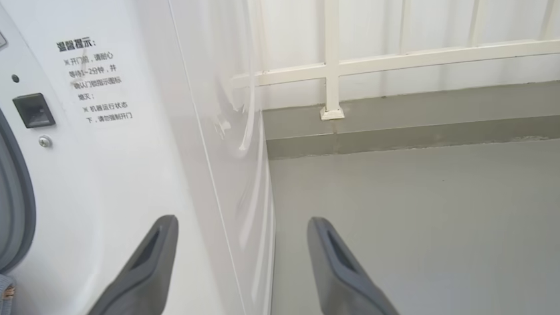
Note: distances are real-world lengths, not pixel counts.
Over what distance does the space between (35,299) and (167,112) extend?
27.5 centimetres

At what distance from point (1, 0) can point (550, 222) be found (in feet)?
2.798

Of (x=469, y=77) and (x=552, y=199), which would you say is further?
(x=469, y=77)

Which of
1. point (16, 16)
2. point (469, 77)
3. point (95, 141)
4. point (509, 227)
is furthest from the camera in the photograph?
point (469, 77)

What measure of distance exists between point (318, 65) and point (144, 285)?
904mm

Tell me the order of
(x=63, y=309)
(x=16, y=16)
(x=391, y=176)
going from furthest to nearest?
(x=391, y=176) → (x=63, y=309) → (x=16, y=16)

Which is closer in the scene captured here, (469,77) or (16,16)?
(16,16)

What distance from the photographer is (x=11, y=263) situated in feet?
0.880

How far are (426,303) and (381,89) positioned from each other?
0.669 m

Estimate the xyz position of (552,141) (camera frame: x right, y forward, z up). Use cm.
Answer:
(68.4, 89.6, 3.9)

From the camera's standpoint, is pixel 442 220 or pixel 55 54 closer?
pixel 55 54

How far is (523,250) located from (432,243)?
0.143 metres

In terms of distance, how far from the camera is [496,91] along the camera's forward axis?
103.4cm

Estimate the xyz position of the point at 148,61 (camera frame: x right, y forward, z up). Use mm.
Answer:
(-65, 158, 48)

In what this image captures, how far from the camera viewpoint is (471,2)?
872 millimetres

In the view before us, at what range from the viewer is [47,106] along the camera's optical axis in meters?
0.188

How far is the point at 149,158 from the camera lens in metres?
0.183

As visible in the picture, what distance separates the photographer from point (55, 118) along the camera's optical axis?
192 mm

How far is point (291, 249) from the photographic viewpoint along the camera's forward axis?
2.200 ft

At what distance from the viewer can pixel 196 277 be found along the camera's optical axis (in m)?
0.233

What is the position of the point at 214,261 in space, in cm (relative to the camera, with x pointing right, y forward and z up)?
(-4.8, 23.8, -7.8)

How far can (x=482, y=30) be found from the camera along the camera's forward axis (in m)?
0.909

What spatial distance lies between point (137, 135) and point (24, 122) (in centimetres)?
8.8
